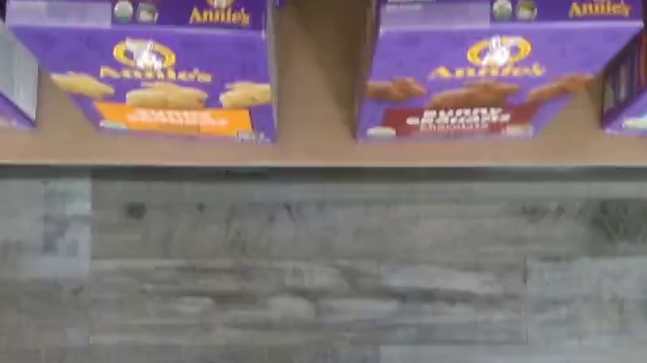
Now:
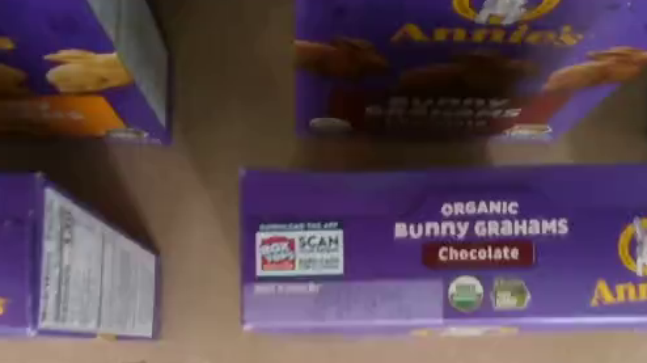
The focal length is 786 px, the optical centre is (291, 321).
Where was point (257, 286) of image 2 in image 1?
[387, 9]
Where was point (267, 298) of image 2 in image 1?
[393, 15]
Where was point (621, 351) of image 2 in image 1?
[597, 149]
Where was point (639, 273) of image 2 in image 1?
[595, 0]
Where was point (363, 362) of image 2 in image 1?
[418, 158]
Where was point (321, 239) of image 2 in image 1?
out of view
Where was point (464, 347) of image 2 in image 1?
[488, 147]
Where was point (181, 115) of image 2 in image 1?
out of view
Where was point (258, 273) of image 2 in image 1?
[388, 1]
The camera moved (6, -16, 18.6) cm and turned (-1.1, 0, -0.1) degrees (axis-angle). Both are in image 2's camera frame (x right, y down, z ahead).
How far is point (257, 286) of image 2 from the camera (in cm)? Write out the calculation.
Same point in image 1: (387, 9)
Lens distortion: small
With the camera's turn undone = (387, 9) rotated by (1.1, 0, 0.1) degrees = (388, -8)
Disparity in y = -8 - 286 = -294 px
Pixels from centre = -8 - 321 = -329 px
Depth = (focal length * move down - pixels from centre * move ahead) / disparity = (786 * (-16) - (-329) * 18.6) / (-294) = (-12576 - (-6119.4)) / (-294) = -6456.6 / (-294) = 22.0 cm
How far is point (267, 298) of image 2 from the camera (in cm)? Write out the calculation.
Same point in image 1: (393, 15)
Lens distortion: small
With the camera's turn undone = (393, 15) rotated by (1.1, 0, 0.1) degrees = (394, -2)
Disparity in y = -2 - 298 = -300 px
Pixels from centre = -2 - 321 = -323 px
Depth = (focal length * move down - pixels from centre * move ahead) / disparity = (786 * (-16) - (-323) * 18.6) / (-300) = (-12576 - (-6007.8)) / (-300) = -6568.2 / (-300) = 21.9 cm
